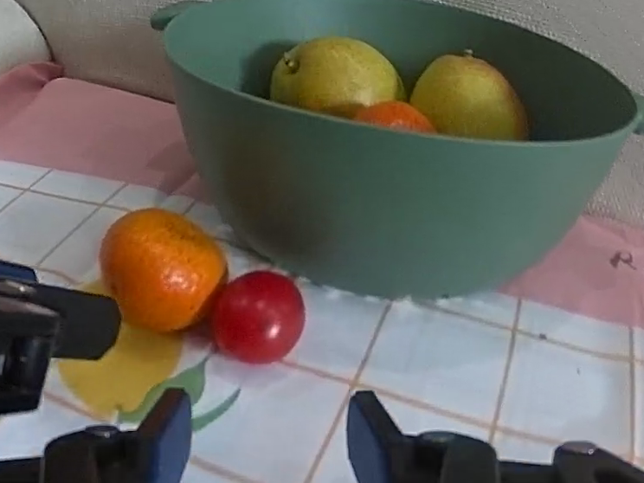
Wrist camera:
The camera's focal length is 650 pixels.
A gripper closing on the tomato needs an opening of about 3 cm.
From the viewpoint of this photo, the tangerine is 19 cm away.
